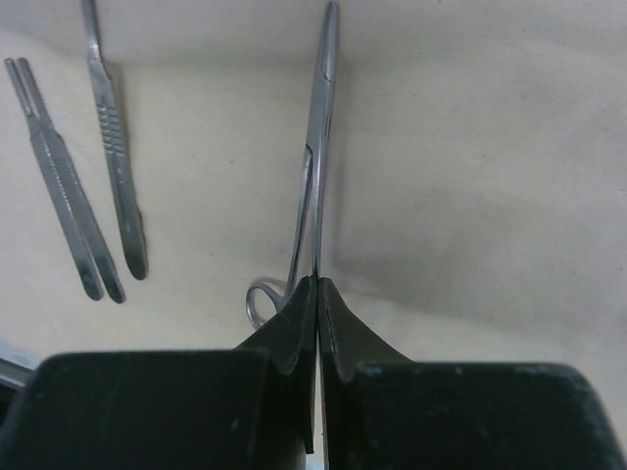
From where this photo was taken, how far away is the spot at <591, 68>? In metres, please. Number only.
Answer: 0.110
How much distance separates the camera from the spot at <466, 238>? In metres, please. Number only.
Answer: 0.145
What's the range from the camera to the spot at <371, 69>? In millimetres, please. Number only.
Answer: 127
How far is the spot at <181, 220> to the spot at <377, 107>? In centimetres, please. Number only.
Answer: 10.3
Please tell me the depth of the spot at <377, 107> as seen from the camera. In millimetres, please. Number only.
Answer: 132
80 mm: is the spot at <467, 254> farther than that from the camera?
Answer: Yes.
